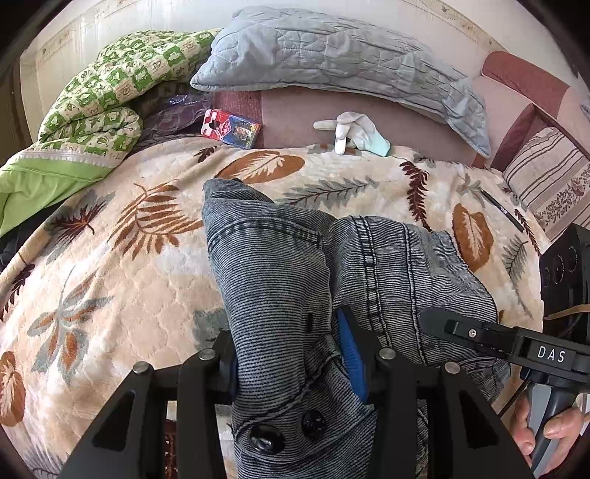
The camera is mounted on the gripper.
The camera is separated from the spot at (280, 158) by 14.6 in.
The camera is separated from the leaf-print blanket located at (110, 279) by 7.3 in.
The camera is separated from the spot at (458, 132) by 14.0 in.
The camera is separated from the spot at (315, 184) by 12.5 in.
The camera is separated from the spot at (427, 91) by 11.7 in.
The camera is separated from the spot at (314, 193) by 11.9 in.
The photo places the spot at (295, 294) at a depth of 4.1 in.
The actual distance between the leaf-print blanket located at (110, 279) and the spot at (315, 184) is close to 11.7 in.
